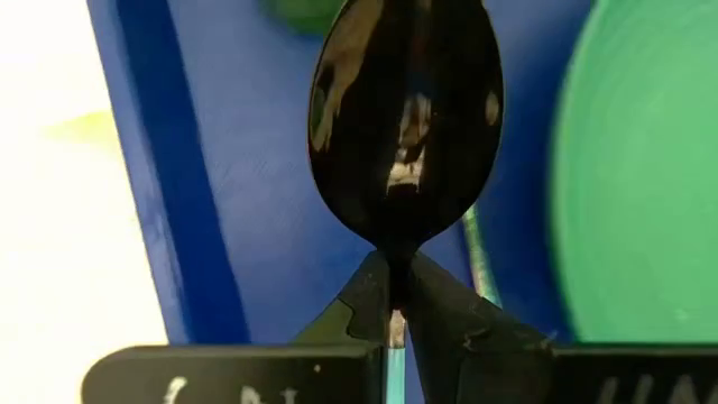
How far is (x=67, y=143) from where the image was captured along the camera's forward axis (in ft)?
0.471

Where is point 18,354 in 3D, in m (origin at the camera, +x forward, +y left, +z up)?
(0.141, 0.134, -0.058)

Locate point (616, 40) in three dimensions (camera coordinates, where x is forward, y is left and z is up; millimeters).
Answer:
(141, -100, 65)

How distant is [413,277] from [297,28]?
4.62 inches

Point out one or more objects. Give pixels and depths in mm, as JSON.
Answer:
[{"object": "spoon", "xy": [406, 118], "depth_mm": 88}]

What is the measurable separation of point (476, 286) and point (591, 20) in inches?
4.27

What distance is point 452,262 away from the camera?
151mm

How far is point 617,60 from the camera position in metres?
0.143

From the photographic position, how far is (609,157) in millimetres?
146

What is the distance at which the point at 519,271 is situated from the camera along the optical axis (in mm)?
152

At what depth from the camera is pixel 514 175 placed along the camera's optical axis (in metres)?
0.152

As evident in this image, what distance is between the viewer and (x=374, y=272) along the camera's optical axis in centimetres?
8.7

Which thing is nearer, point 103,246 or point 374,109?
point 374,109

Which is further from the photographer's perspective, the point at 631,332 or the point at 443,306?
the point at 631,332

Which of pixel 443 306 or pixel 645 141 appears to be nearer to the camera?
pixel 443 306

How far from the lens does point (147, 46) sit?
136 mm

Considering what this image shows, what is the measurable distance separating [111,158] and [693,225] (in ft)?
0.789

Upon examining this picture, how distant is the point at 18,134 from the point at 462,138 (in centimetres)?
17.0
